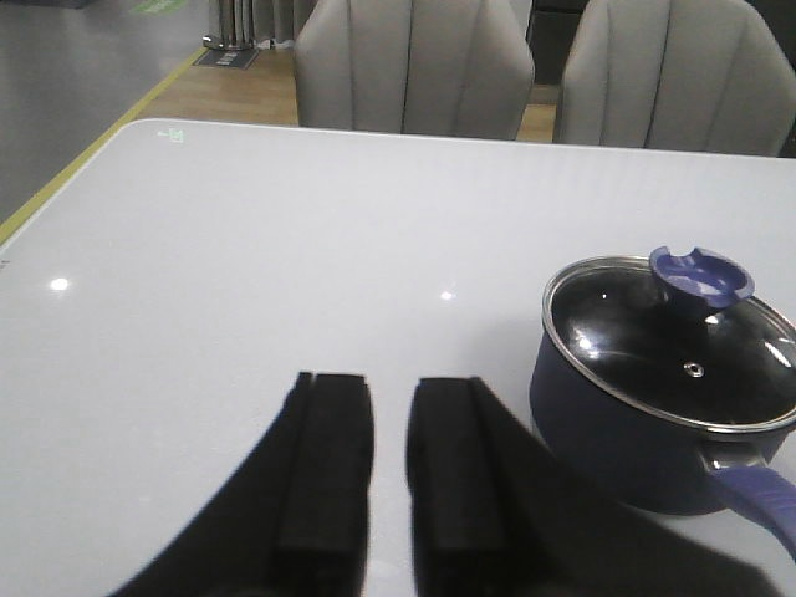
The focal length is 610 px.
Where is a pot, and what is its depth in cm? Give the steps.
Position in the image: (664, 379)
Endpoints: (662, 248), (662, 511)
Size in pixels = 511 - 248 = 263 px
Actual size ≈ 16.1 cm
Distance from the camera = focal length × actual size / size in pixels = 610 × 16.1 / 263 = 37.3 cm
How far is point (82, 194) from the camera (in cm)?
66.8
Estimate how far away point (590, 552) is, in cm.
7.3
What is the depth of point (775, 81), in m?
1.199
